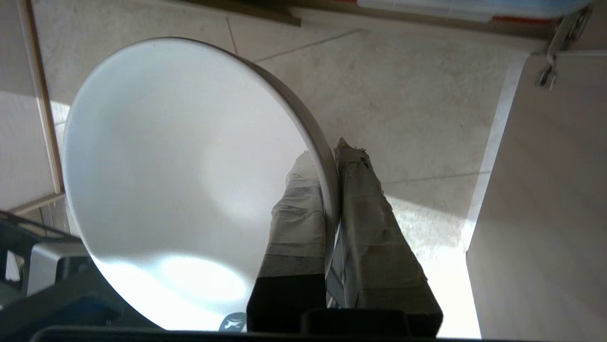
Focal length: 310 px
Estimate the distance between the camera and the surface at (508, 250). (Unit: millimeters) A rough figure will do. 430 mm
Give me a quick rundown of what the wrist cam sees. A large round white dish-like object fills the left side, with two tape-wrapped gripper fingers at its right edge. Behind it is a beige tiled surface with visible seams. There's a dark object at lower left and part of a clear or bluish container at the top right.
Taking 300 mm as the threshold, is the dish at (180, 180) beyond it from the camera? no
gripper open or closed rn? Mostly closed, fingertips on either side of the white rim
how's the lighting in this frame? Uneven, dim with bright patches near the bottom
